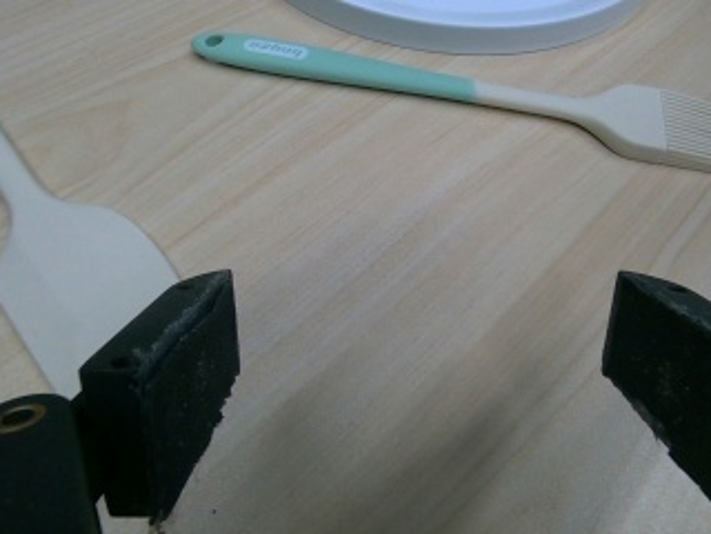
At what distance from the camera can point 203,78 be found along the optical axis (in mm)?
183

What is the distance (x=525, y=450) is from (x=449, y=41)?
15.1 centimetres

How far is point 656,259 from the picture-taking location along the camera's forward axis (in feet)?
0.483

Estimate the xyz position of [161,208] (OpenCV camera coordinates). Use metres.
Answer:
(-0.061, -0.019, 0.156)

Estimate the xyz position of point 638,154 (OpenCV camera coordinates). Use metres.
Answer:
(0.099, -0.039, 0.163)

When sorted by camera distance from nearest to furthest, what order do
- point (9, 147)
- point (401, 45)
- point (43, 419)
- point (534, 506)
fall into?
1. point (43, 419)
2. point (534, 506)
3. point (9, 147)
4. point (401, 45)

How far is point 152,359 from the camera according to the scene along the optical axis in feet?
0.225

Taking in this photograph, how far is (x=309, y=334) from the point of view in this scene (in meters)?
0.136

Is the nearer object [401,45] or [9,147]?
[9,147]

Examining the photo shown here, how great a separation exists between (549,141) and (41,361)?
0.173m

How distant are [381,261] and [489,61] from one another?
0.103m

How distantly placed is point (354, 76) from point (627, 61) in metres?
0.114

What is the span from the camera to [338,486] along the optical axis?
0.118 meters

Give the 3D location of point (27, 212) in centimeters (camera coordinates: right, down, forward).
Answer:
(-10.1, -1.7, 15.4)

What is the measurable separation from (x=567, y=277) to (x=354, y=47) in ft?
0.399

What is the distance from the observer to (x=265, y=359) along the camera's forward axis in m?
0.133

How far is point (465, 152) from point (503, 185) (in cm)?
1.8

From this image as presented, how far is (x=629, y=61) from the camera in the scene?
19.2 centimetres

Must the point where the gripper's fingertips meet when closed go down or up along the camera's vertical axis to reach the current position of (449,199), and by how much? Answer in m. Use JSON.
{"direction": "up", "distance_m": 0.030}

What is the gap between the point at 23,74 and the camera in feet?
0.605

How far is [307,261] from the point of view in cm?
14.7

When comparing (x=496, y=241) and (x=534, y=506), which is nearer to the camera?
(x=534, y=506)

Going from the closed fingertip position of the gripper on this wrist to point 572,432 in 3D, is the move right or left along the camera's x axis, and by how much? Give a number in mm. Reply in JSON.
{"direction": "right", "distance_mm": 41}

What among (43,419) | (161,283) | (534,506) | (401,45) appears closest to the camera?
(43,419)

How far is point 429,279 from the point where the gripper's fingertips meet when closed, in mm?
32

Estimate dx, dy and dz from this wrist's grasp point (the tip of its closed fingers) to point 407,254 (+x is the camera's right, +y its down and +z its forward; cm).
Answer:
(0.1, -1.1, 3.5)

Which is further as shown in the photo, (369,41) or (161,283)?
(369,41)
